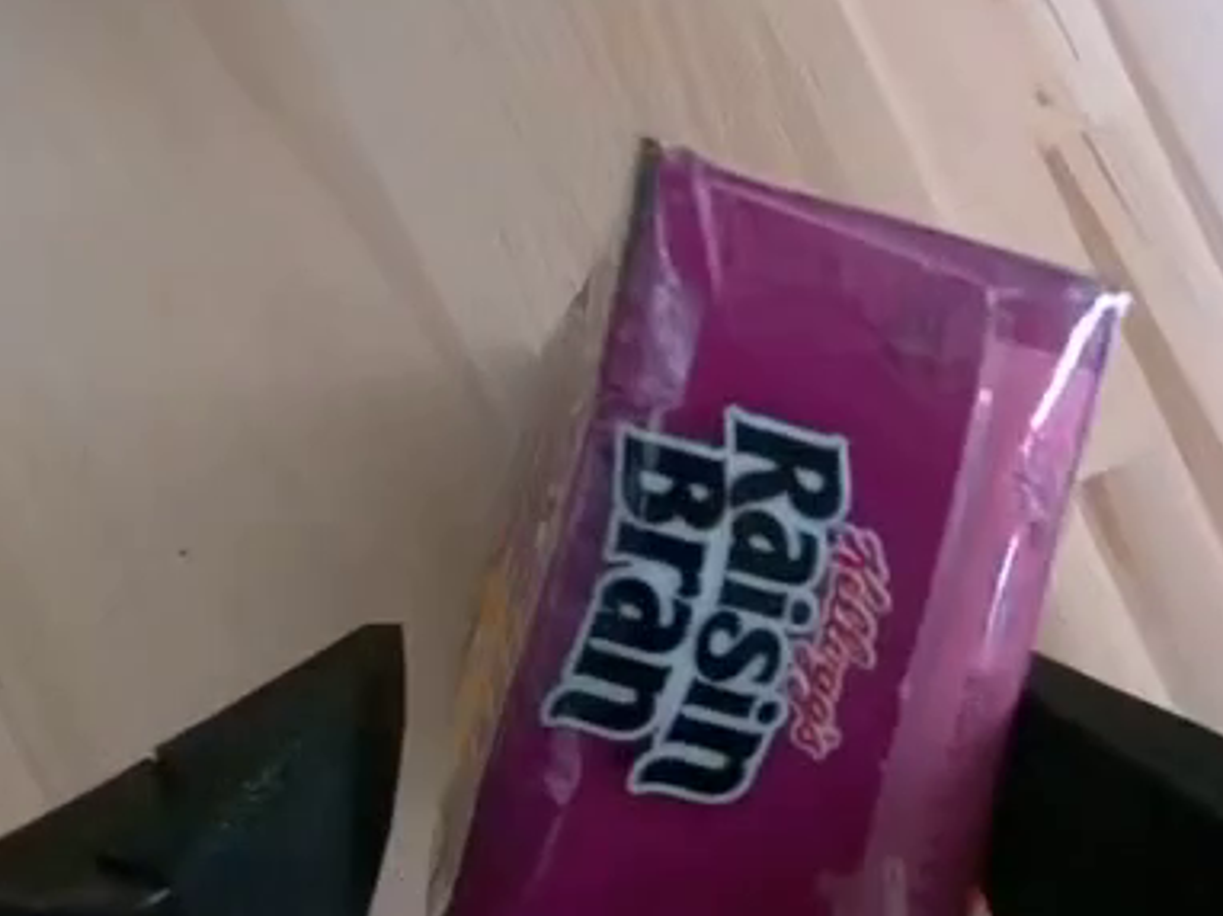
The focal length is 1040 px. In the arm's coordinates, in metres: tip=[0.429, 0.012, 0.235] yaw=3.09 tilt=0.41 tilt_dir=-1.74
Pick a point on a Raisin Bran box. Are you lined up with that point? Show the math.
Raisin Bran box: at (766, 661)
Going straight down, the gripper lands at: (676, 660)
Gap right in the image ≈ 0.004 m
Gap up in the image ≈ 0.003 m
Image right, in the arm's axes = (cos(yaw), sin(yaw)) = (cos(3.09), sin(3.09)) = (-0.999, 0.052)
Image up, in the arm's axes = (-sin(yaw), cos(yaw)) = (-0.052, -0.999)
Move = gap right × image right + gap up × image up = 0.004 × (-0.999, 0.052) + 0.003 × (-0.052, -0.999) = (-0.004, -0.003) m
Target = tip + move = (0.429, 0.012) + (-0.004, -0.003) = (0.425, 0.009) m
Distance to move = √((-0.004)² + (-0.003)²) = 0.005 m
Lined up (within 0.02 m)? 0.005 < 0.02, so yes
